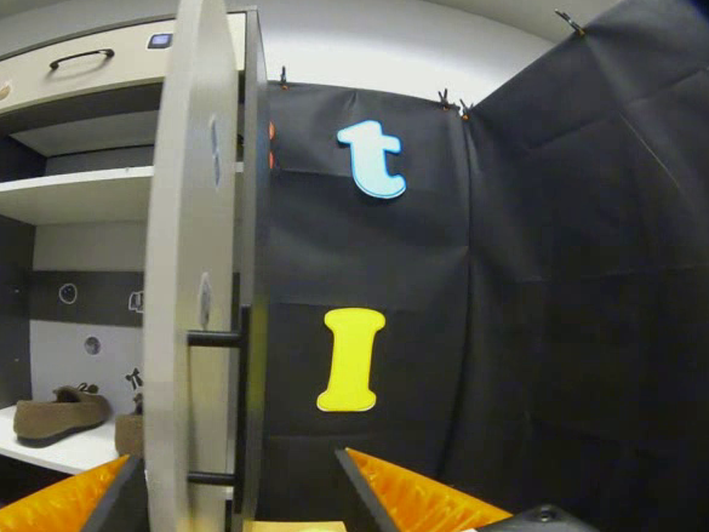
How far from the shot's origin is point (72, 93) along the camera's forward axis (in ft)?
1.343

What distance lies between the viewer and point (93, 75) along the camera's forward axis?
1.355 feet

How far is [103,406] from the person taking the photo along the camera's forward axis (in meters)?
0.566

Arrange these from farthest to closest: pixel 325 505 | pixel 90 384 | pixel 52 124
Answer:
pixel 325 505 → pixel 90 384 → pixel 52 124

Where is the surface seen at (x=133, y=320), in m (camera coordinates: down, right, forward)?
(0.117, -0.408, 0.633)

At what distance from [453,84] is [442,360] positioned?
1066 millimetres

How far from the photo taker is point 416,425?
3.246 ft

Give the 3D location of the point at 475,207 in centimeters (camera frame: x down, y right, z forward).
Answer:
(-19.0, 36.5, 109.1)

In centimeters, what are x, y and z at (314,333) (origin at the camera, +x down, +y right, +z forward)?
(19.4, -9.7, 96.1)

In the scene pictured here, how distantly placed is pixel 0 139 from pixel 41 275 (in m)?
0.345

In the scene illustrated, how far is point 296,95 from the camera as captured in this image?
1063 millimetres

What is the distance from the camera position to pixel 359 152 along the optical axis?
1058mm

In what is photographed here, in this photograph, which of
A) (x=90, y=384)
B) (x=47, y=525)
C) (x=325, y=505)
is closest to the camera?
(x=47, y=525)

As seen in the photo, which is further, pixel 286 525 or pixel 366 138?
pixel 366 138

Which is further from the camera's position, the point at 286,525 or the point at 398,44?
the point at 398,44

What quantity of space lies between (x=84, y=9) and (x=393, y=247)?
1.988m

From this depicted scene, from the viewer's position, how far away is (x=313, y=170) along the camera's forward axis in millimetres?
1020

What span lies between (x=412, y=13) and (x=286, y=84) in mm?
837

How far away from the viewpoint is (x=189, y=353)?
7.08 inches

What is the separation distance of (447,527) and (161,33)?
2.237 feet

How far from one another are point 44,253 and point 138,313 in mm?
271

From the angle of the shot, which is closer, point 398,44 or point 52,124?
point 52,124

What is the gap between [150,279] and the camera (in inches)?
6.00
